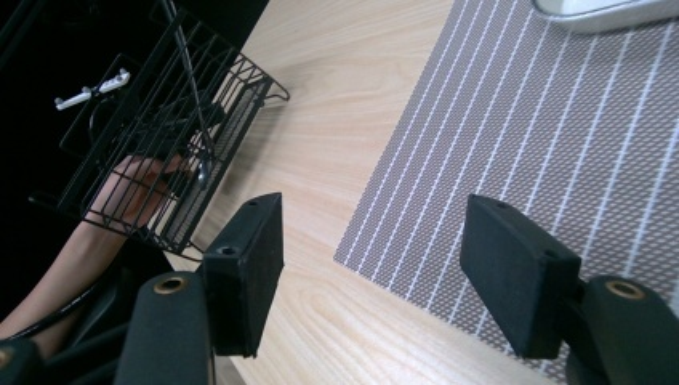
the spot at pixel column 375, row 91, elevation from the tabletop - 0.0 cm
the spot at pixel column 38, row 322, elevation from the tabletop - 8.4 cm
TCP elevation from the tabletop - 7.0 cm
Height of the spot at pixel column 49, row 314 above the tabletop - 7.8 cm
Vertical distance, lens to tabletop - 14.6 cm
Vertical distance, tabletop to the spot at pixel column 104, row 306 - 3.7 cm
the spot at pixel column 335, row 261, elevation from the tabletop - 0.0 cm
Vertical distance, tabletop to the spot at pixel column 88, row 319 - 4.2 cm
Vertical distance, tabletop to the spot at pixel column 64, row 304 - 7.0 cm
